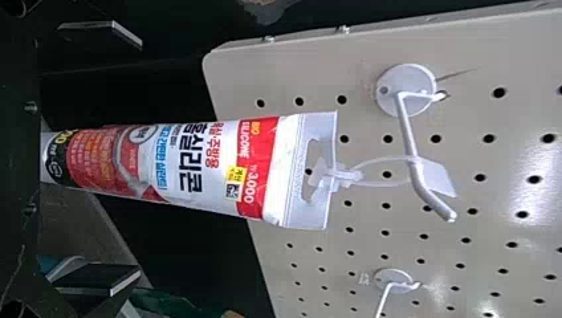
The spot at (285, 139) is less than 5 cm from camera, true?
No.

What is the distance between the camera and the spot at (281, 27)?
The depth is 21.6 cm.

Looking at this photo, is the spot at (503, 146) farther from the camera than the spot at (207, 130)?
Yes.

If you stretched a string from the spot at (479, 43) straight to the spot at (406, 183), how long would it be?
Somewhere around 9.9 cm.

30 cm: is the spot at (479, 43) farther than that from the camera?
No.

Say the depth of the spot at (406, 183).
20.7 cm or so.

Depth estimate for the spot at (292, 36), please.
Estimated at 18.8 cm.

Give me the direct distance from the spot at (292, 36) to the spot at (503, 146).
~14.8 cm

